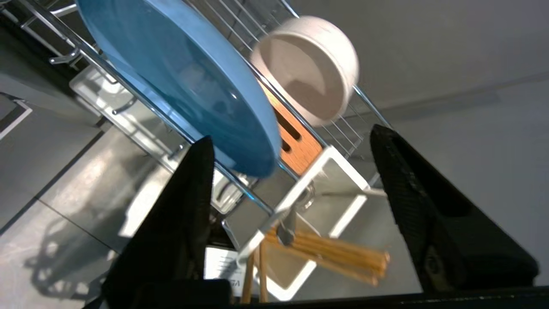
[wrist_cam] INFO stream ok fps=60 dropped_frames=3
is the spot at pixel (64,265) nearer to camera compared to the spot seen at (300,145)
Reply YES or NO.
NO
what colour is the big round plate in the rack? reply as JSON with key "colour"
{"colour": "blue"}
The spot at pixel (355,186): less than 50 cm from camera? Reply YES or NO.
YES
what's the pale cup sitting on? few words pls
the wire rack
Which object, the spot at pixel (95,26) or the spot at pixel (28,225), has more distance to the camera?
In terms of distance to the camera, between the spot at pixel (95,26) and the spot at pixel (28,225) the larger belongs to the spot at pixel (28,225).
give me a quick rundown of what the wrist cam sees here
A metal wire dish rack seen at a tilt, holding a plate, a pale cup and a white container with utensils by it. Dark gripper fingers come in from the bottom left and right. Behind the rack is a plain grey surface, with a tiled-looking floor or counter at the left.
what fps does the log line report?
The log reports 60 fps.
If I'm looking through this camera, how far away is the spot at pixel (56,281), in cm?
The z-distance from the camera to the spot at pixel (56,281) is 71.2 cm.
